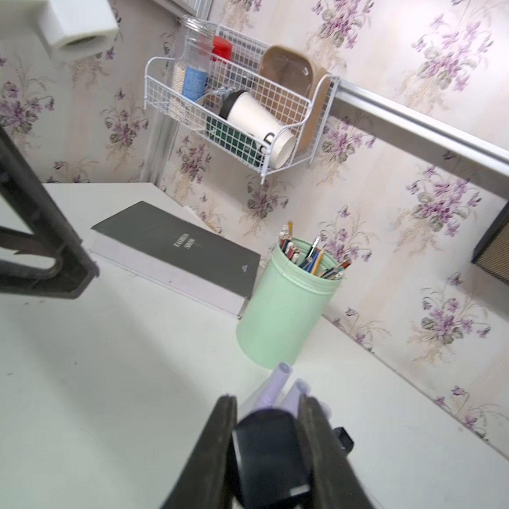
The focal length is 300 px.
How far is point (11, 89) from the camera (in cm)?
51.8
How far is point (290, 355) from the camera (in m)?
0.429
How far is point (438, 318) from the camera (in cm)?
56.3
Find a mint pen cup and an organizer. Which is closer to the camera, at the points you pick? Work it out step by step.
Mint pen cup: at (293, 294), depth ≈ 38.3 cm
Organizer: at (296, 110), depth ≈ 51.2 cm
Depths: 38.3 < 51.2
Closer to the camera: mint pen cup
